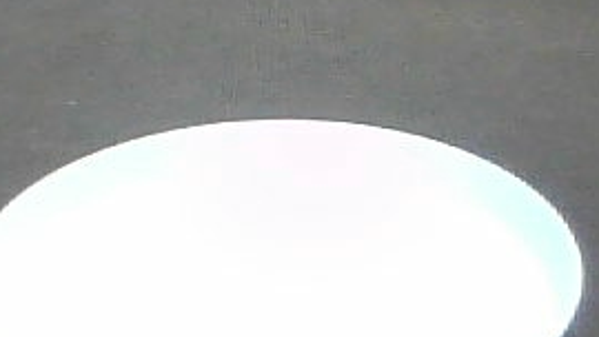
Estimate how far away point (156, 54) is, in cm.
56.2
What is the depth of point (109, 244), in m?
0.37
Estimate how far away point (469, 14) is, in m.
0.62
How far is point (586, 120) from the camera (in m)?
0.47
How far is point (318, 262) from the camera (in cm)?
35.7
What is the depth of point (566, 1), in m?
0.63
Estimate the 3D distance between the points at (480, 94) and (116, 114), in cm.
16.8
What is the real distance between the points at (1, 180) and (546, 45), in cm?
28.8
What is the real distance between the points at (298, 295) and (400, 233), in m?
0.05
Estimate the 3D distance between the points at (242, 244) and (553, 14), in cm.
31.1
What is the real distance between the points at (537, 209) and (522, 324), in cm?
4.6
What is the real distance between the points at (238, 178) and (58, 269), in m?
0.09
